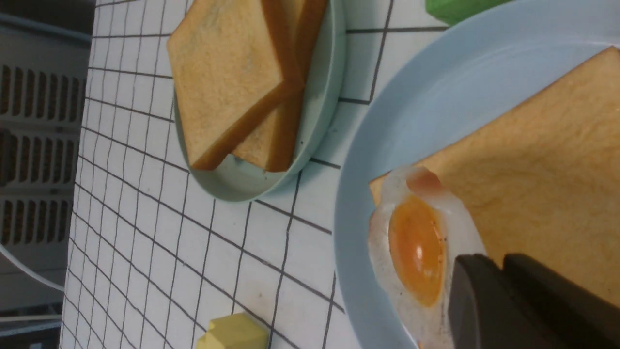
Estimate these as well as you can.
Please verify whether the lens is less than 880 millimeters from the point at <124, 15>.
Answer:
yep
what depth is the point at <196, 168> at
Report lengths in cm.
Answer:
around 36.4 centimeters
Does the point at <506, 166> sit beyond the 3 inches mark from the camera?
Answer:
yep
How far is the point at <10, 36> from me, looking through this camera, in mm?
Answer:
around 770 millimeters
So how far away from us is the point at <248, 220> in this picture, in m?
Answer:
around 0.345 meters
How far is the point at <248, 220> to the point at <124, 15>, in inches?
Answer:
around 14.3 inches
